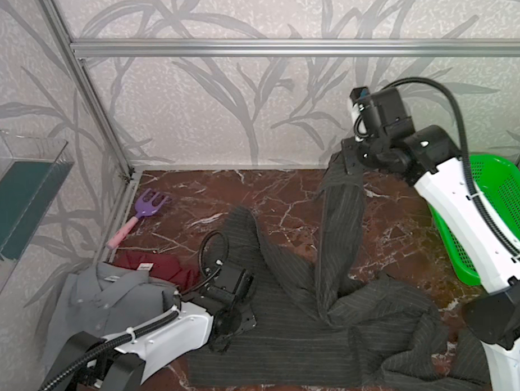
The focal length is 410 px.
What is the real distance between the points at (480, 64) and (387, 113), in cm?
56.7
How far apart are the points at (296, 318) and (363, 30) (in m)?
0.685
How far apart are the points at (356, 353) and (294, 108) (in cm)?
64.7
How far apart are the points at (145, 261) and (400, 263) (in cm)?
63.7
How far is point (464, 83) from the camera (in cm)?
107.9
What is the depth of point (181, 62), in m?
1.024
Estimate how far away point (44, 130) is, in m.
0.914
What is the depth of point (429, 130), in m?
0.592
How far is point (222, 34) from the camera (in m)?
0.970
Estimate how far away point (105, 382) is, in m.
0.444
